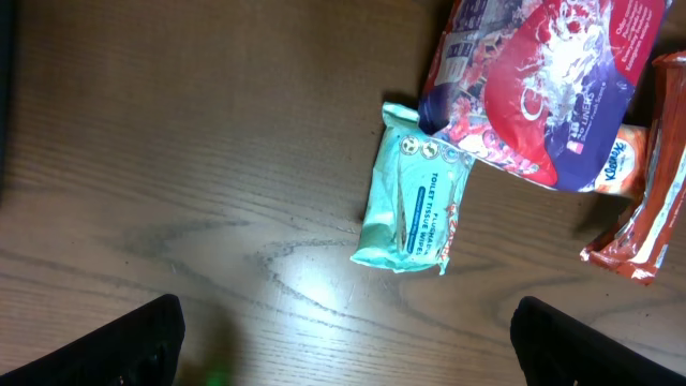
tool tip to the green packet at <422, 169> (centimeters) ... 16.9
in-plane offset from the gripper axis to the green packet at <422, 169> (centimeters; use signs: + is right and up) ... [5.5, -2.2]
